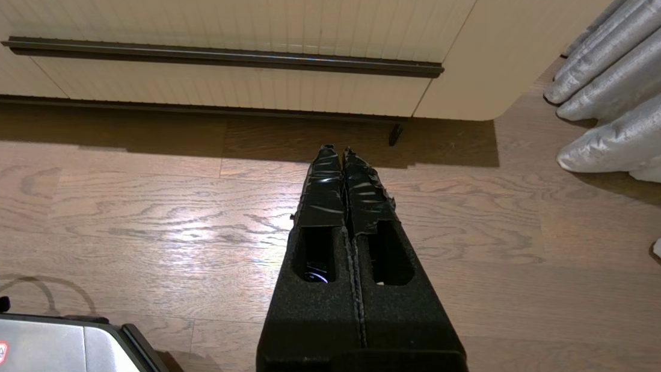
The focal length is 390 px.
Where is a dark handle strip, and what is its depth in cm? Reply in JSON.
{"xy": [35, 47], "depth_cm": 52.8}
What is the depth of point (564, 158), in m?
0.75
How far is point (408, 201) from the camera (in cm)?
73.9
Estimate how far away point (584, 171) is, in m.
0.75
